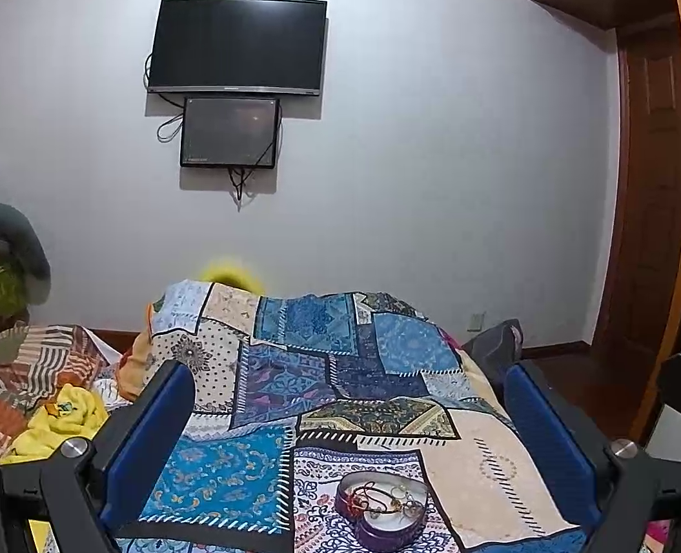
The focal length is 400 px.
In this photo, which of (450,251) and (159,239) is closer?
(159,239)

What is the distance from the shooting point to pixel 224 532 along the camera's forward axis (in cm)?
32.4

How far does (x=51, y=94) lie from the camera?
1.32 metres

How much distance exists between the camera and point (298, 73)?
1455 millimetres

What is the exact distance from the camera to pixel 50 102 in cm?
132.5

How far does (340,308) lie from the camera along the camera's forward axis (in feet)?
3.46

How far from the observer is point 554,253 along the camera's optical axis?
196.3cm

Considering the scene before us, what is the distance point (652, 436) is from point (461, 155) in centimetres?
146.3

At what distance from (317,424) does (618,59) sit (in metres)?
2.49

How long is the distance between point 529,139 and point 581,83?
55.3 centimetres

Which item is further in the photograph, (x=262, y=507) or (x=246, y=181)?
(x=246, y=181)

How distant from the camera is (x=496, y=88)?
167.4 cm

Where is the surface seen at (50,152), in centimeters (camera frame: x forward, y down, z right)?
(138.4, -53.8, -132.3)

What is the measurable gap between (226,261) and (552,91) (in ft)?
6.10

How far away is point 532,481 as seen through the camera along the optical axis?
43.4cm

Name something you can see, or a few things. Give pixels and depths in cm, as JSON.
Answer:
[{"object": "patchwork bedspread", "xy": [246, 478], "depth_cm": 43.4}, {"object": "doorway", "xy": [652, 226], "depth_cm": 158.2}, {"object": "TV", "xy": [237, 46], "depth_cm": 137.7}, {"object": "purple heart-shaped tin", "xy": [383, 510], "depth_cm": 35.8}]

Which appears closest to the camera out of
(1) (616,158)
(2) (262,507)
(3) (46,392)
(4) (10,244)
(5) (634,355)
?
(2) (262,507)

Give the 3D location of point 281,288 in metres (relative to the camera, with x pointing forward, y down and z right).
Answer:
(1.745, 0.052, -0.259)
